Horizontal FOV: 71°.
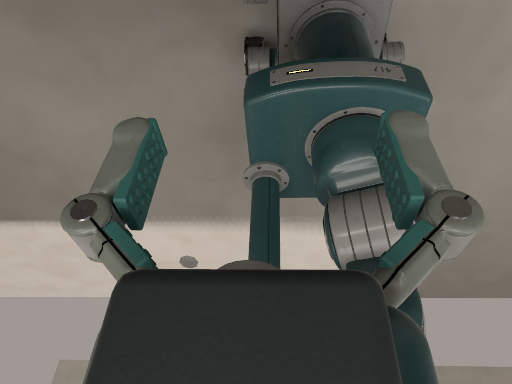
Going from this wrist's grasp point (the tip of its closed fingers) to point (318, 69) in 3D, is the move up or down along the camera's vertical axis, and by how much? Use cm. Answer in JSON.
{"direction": "up", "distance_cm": 16.9}

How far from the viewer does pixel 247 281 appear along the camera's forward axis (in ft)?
0.132

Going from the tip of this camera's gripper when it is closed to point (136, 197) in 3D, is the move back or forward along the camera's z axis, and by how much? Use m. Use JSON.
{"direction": "back", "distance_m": 0.018}

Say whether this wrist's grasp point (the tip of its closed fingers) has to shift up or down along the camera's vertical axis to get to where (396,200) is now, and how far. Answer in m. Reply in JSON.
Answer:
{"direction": "down", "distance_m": 0.022}

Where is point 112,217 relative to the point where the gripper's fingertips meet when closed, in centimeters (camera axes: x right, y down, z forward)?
(-4.1, 2.7, -2.5)

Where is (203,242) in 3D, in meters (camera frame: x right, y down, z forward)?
(-0.369, 0.355, 2.518)

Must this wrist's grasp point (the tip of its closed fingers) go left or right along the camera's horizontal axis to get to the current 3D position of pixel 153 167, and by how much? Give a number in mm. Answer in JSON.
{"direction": "left", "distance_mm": 36}

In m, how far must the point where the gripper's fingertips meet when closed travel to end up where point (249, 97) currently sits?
0.459

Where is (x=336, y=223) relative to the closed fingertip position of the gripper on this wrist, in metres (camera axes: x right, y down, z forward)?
(0.103, 0.062, 0.354)

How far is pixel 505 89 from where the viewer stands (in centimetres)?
148.0

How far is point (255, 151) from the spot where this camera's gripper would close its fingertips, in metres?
0.521

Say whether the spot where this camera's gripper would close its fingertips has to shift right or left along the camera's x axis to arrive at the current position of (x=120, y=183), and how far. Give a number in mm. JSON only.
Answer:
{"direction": "left", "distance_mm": 41}

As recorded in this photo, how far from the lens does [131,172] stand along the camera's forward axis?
10.0cm

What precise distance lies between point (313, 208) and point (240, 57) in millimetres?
1066

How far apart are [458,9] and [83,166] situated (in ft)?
6.047

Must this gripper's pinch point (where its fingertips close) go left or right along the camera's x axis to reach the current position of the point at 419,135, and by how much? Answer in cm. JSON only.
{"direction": "right", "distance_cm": 4.3}

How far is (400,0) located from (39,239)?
8.641ft

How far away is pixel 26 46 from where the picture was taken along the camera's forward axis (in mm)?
1399

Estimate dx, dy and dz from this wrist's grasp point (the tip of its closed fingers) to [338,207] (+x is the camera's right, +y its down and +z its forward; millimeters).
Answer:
(108, 41, 366)

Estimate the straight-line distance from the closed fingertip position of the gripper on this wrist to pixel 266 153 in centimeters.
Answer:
52.4
